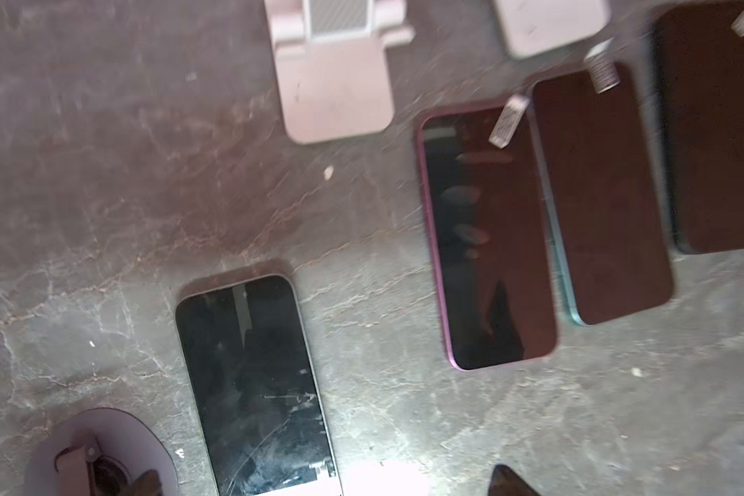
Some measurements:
Swinging the camera to the right, is the dark phone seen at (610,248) lost from view earlier or later than the middle of the current shot?
(a) earlier (b) later
Answer: b
If the next step is backing off from the dark phone, which way, left or right in the camera image, should the gripper head?
(a) left (b) right
Answer: a
